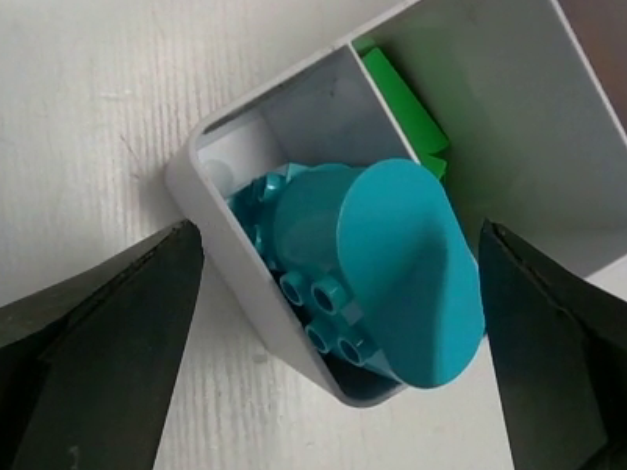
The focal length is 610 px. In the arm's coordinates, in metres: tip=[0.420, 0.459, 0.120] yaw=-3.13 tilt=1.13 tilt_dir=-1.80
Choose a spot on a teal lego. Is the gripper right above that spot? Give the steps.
Teal lego: pixel (361, 245)
Where the gripper would land: (338, 236)
Gap right in the image ≈ 0.005 m
Gap up in the image ≈ -0.002 m
Image right, in the arm's axes = (cos(yaw), sin(yaw)) = (cos(-3.13), sin(-3.13)) = (-1.000, -0.012)
Image up, in the arm's axes = (-sin(yaw), cos(yaw)) = (0.012, -1.000)
Move = gap right * image right + gap up * image up = 0.005 * (-1.000, -0.012) + (-0.002) * (0.012, -1.000) = (-0.005, 0.002) m
Target = tip + move = (0.420, 0.459) + (-0.005, 0.002) = (0.415, 0.461) m
Distance to move = sqrt((-0.005)^2 + 0.002^2) = 0.005 m
Lined up (within 0.02 m)? 0.005 < 0.02, so yes
